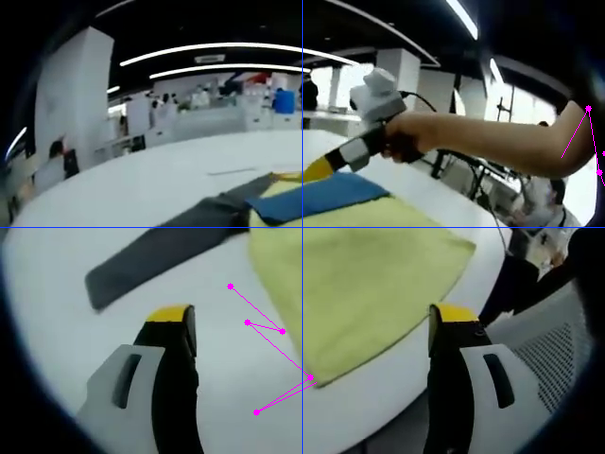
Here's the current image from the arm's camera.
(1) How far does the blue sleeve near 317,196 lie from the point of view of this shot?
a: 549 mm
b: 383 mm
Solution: b: 383 mm
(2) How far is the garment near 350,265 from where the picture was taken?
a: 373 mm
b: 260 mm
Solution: b: 260 mm
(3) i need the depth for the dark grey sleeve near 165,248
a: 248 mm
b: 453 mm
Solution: a: 248 mm
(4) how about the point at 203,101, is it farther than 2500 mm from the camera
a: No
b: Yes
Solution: b: Yes
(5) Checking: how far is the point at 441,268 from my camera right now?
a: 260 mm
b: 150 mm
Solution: a: 260 mm
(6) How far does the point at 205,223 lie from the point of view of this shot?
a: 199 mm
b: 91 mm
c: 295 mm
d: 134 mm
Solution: c: 295 mm
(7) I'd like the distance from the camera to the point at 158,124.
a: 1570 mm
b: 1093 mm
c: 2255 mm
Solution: a: 1570 mm
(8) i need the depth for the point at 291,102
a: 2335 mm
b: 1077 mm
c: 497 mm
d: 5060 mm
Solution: a: 2335 mm
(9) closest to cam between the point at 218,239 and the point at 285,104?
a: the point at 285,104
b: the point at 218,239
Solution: b: the point at 218,239
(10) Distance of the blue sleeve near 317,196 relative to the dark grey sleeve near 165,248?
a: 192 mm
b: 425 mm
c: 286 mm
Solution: c: 286 mm
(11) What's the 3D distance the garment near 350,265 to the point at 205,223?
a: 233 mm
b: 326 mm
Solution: a: 233 mm
